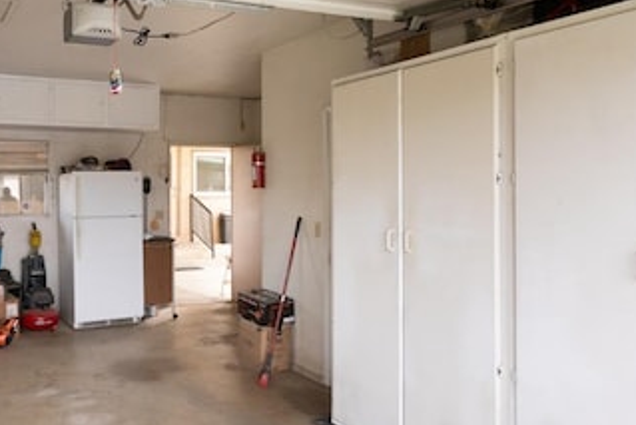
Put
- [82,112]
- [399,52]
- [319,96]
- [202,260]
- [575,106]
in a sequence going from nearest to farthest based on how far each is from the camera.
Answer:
[575,106], [399,52], [319,96], [82,112], [202,260]

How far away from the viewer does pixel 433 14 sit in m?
3.78

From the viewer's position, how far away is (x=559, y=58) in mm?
2691

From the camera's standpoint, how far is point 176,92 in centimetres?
779

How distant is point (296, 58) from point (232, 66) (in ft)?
4.32

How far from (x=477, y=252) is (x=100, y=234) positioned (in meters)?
4.64

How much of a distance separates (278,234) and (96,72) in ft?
9.15

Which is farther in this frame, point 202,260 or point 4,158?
point 202,260

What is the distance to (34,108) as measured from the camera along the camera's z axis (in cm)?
627

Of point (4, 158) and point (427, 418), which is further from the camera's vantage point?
point (4, 158)

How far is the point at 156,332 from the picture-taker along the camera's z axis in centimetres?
642

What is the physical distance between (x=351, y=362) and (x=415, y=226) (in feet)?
3.16

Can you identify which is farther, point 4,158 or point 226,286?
point 226,286

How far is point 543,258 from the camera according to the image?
2.74 metres

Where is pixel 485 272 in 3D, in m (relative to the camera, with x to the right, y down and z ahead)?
(0.73, 0.27, 2.97)

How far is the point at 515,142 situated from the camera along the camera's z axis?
9.37ft

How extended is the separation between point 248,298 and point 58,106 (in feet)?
10.2

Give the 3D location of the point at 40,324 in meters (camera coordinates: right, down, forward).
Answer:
(-2.99, 1.21, 6.22)

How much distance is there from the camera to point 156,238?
282 inches

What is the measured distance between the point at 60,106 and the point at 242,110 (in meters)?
2.64

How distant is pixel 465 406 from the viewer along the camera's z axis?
3.05 m

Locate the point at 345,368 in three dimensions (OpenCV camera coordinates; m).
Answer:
(0.15, 0.94, 3.77)

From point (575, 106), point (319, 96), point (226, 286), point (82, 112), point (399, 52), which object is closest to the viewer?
point (575, 106)
